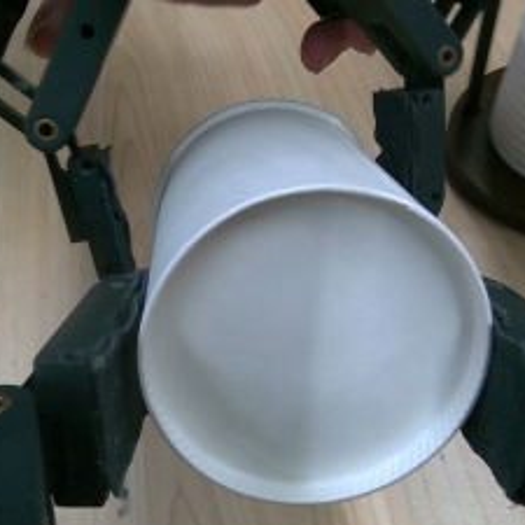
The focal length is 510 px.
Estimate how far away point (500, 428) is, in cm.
7.8
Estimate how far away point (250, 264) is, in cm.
7.6
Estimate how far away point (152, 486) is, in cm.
18.6
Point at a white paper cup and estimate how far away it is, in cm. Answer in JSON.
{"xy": [318, 320], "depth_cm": 7.9}
